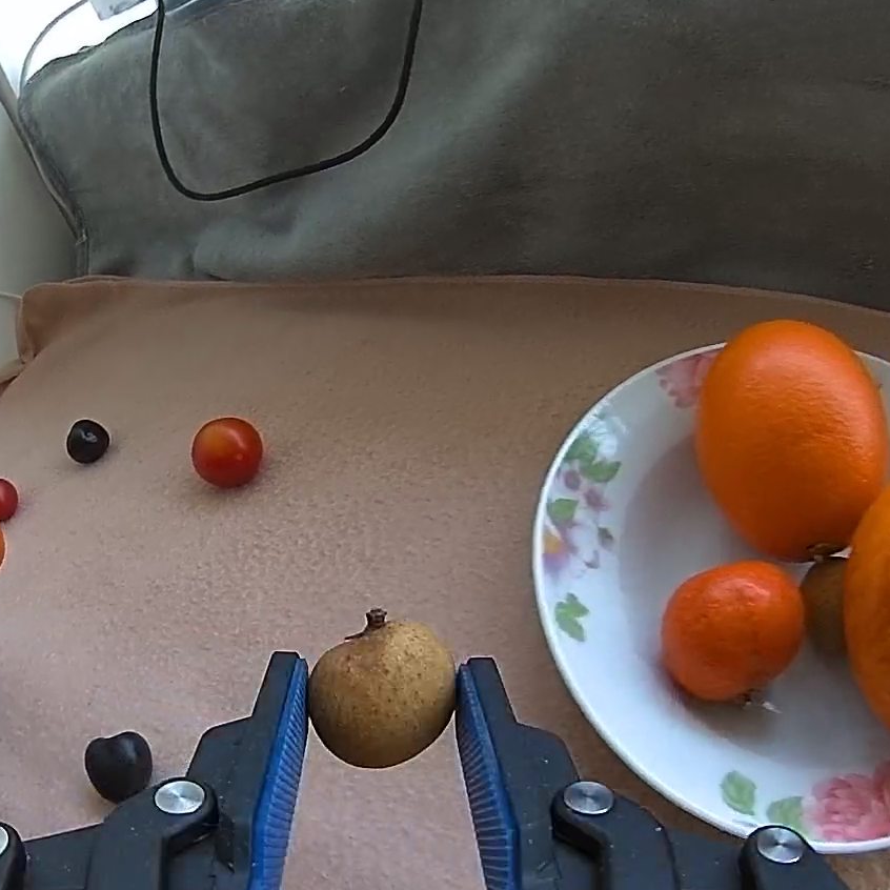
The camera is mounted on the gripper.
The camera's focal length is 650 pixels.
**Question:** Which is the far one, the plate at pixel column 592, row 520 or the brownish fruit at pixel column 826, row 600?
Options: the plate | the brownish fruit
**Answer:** the plate

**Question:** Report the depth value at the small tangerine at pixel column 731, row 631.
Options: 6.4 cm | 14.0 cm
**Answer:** 14.0 cm

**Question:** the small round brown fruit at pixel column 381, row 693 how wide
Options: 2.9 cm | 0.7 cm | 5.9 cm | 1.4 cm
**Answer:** 2.9 cm

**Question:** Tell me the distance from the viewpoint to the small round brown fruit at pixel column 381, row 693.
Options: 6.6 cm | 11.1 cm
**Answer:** 11.1 cm

